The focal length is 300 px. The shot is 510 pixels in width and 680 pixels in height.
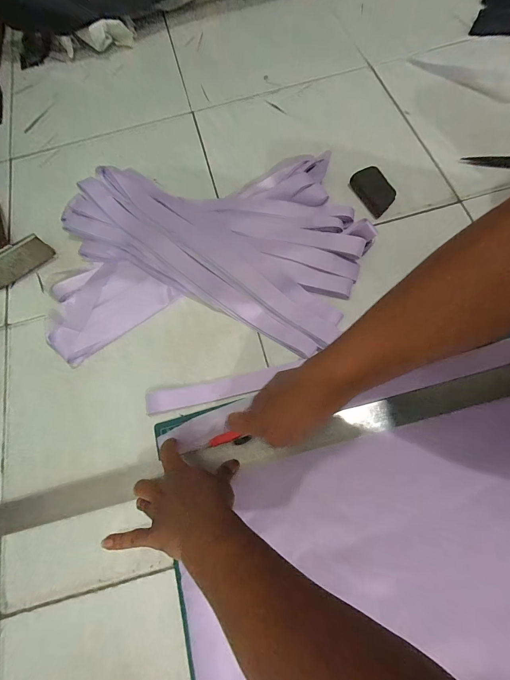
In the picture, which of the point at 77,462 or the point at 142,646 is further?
the point at 77,462

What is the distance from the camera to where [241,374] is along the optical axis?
0.44 meters

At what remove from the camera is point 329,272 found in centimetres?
46.6

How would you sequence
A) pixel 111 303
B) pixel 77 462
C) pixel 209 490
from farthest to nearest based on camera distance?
pixel 111 303
pixel 77 462
pixel 209 490

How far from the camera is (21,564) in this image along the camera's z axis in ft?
1.22

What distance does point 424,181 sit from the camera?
1.735ft

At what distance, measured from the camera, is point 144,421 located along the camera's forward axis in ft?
1.39

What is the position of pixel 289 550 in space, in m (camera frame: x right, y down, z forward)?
(0.040, 0.243, 0.346)

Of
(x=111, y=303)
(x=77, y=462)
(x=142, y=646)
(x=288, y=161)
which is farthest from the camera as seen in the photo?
(x=288, y=161)

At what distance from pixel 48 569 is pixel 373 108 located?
91.8cm

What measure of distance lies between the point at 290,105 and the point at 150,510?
763mm

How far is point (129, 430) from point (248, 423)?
18.7 centimetres

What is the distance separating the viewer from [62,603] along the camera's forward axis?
0.36 meters

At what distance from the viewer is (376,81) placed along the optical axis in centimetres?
61.3

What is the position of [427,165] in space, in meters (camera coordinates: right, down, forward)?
(0.311, -0.314, 0.542)

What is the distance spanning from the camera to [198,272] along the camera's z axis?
1.556 feet

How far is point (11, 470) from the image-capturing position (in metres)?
0.41

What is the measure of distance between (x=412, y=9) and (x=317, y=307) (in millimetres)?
854

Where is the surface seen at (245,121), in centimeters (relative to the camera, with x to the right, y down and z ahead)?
(-2.0, -45.0, 61.9)

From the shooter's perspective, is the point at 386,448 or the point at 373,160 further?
the point at 373,160

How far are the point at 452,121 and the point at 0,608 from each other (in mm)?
1047

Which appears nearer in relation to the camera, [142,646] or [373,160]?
[142,646]

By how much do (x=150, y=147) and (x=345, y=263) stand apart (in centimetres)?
46.8
